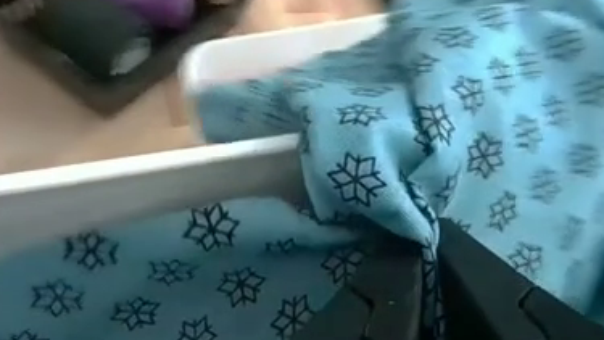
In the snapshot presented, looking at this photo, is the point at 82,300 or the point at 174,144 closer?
the point at 82,300

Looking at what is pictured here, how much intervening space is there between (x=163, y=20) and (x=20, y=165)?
13.3 centimetres

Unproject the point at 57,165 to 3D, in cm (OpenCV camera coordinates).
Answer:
(-14.6, -0.3, 34.3)

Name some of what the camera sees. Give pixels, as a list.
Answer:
- teal cloth [516, 115]

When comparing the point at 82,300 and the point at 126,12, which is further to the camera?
the point at 126,12

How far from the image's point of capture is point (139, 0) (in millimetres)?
371

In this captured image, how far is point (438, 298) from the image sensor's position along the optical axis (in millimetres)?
86

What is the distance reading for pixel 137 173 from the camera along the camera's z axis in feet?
0.321

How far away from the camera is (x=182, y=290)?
0.354ft

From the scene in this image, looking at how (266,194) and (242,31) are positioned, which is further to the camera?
(242,31)

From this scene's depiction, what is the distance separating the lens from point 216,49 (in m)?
0.280

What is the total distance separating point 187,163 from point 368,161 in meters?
0.033

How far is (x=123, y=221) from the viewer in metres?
0.107

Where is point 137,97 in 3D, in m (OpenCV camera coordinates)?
(-0.109, -0.049, 0.376)

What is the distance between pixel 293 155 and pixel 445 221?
0.032m

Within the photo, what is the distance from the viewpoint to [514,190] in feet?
0.389

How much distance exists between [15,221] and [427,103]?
7.7 centimetres

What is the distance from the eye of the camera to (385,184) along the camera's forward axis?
0.091 meters
